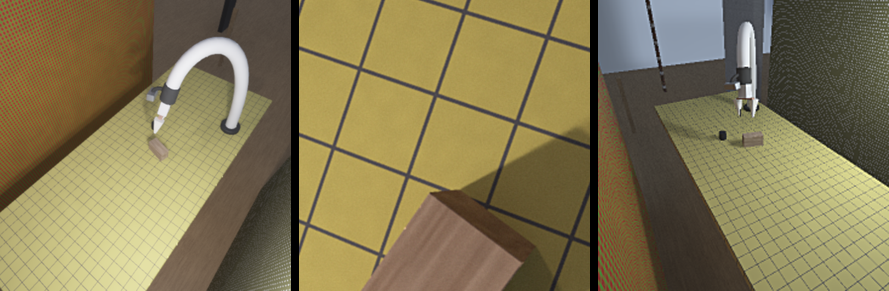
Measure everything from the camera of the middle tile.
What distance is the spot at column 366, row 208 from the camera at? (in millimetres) 264 mm
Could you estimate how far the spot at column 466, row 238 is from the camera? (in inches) 8.0 in
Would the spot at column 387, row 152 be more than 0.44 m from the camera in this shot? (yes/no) no
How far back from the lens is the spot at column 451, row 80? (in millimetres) 257 mm
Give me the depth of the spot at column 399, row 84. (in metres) 0.263 m
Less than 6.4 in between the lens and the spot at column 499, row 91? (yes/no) no
